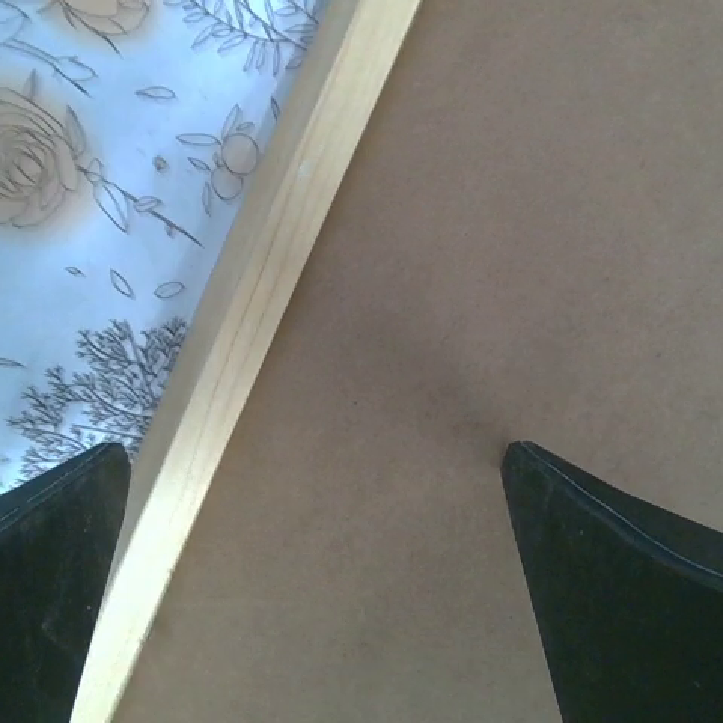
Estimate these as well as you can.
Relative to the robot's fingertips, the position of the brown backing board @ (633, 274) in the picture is higher.
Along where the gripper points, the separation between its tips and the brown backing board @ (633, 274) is 3.7 centimetres.
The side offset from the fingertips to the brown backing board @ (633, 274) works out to 7.7 centimetres to the right.
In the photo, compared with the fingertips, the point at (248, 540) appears lower.
